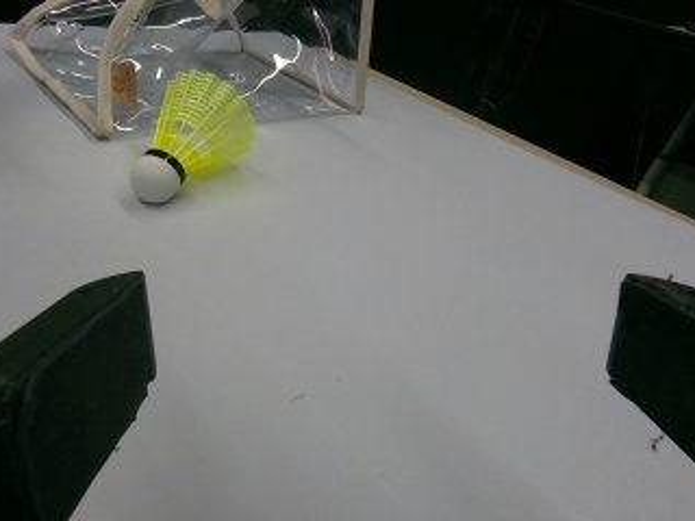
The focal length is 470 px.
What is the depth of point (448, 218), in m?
0.33
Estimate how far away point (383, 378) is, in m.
0.20
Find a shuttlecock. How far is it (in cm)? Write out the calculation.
Position in the image: (190, 135)
Endpoints: (157, 129), (232, 160)
Apparent span = √((232 - 157)² + (160 - 129)²) = 81 px
Actual span ≈ 4.7 cm
Distance = focal length · actual span / apparent span = 470 · 4.7 / 81 = 27.3 cm
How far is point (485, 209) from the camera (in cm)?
34.7
